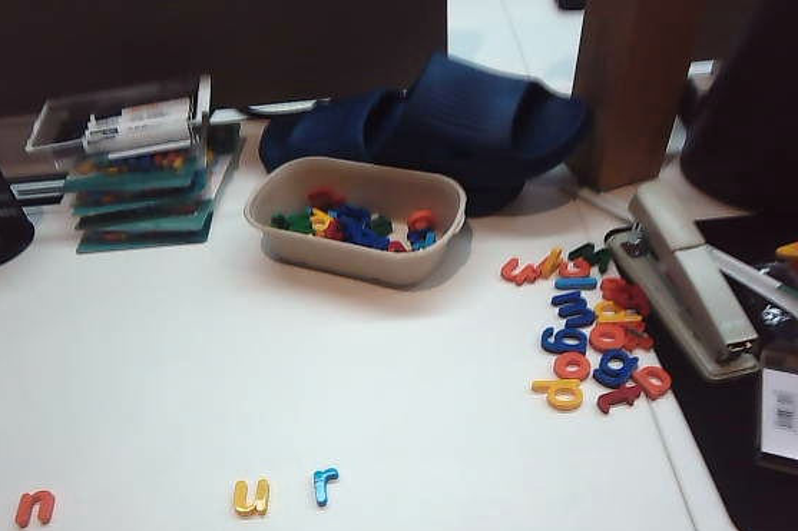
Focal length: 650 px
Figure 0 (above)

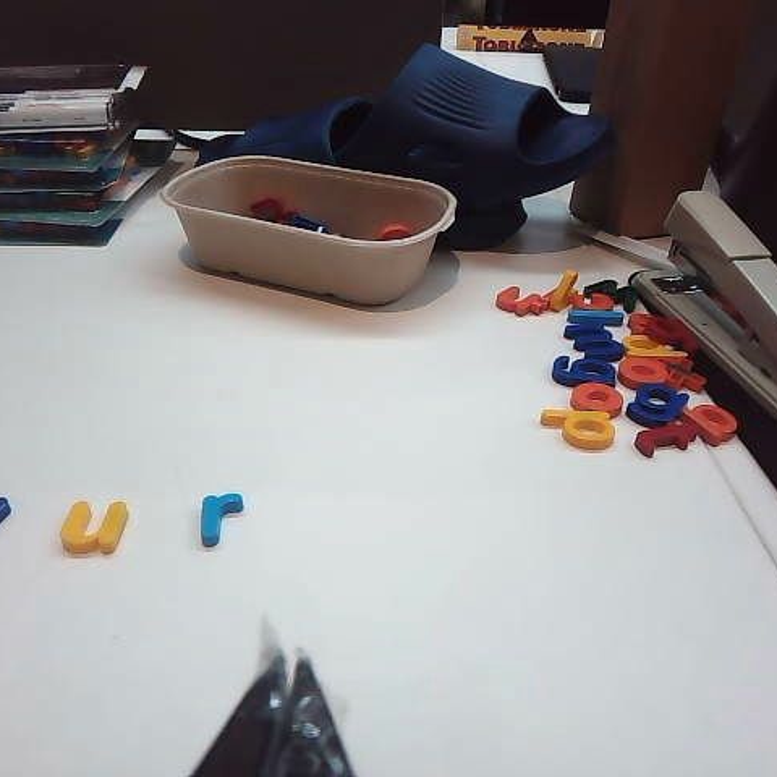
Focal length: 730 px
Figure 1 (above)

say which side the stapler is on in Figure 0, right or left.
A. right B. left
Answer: A. right
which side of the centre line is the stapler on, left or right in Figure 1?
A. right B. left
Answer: A. right
